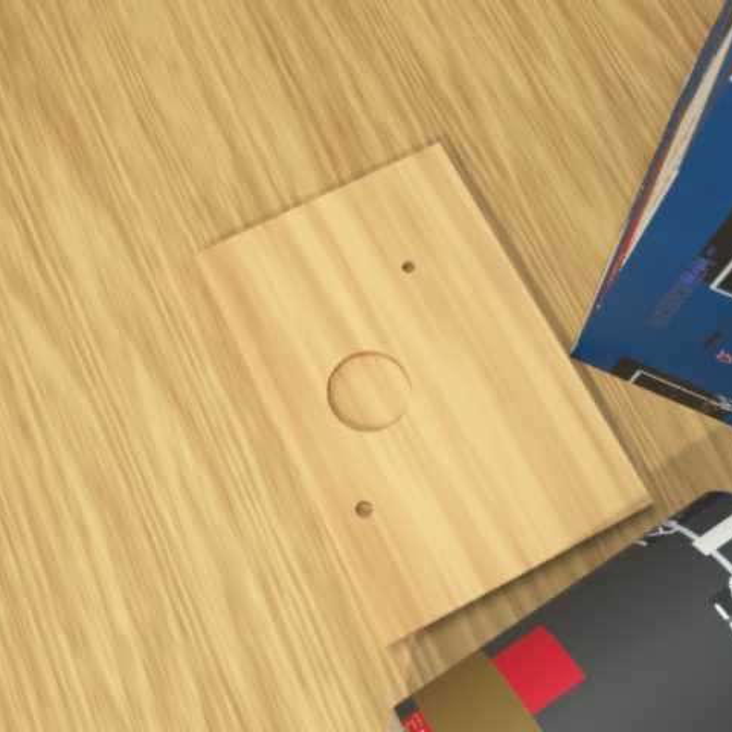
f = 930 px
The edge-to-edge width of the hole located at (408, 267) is 0.4 centimeters.
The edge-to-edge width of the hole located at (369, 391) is 2.8 centimeters.
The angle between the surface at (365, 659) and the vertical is 90 deg.
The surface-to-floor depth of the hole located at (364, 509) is 0.6 centimeters.
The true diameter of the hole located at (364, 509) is 0.5 centimeters.
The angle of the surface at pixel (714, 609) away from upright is 75 deg.
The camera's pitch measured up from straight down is 17 deg.
